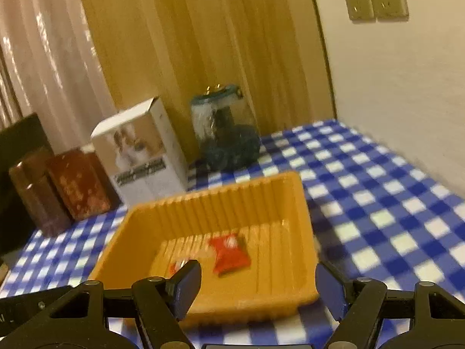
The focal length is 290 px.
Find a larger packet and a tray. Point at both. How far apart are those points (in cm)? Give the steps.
Larger packet: pixel (229, 249), depth ≈ 36.0 cm
Tray: pixel (297, 201), depth ≈ 33.2 cm
Difference across the image ≈ 10.3 cm
Depth difference = 36.0 − 33.2 = 2.8 cm
Straight-line distance = √(difference across the image² + depth difference²) = √(10.3² + 2.8²) = 10.7 cm
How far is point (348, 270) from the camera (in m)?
0.308
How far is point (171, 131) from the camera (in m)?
0.584
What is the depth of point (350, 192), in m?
0.429
